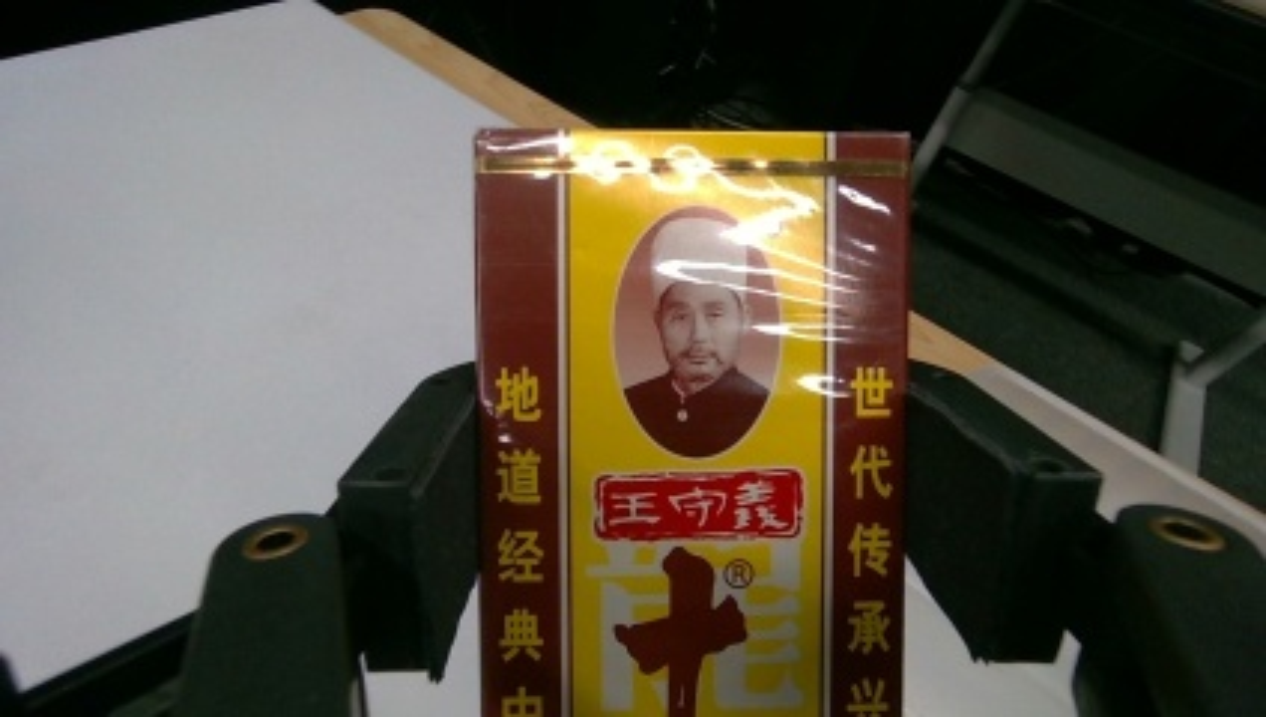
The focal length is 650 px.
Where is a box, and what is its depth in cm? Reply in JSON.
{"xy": [691, 258], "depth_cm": 8.6}
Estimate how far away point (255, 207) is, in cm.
35.4
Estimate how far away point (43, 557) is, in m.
0.226
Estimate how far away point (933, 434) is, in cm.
8.2
